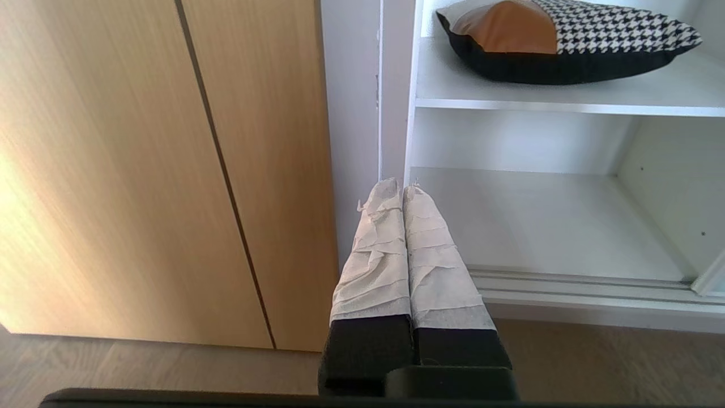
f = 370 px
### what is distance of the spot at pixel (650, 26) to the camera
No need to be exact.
70 cm.

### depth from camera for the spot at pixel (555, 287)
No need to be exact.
96 cm.

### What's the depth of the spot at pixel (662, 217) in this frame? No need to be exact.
109 cm.

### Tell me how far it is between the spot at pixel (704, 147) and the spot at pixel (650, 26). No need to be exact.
44 cm.

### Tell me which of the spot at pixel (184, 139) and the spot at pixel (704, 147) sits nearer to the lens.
The spot at pixel (184, 139).

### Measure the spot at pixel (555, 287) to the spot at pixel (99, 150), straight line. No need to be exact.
103 cm.

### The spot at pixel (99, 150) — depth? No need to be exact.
56 cm.

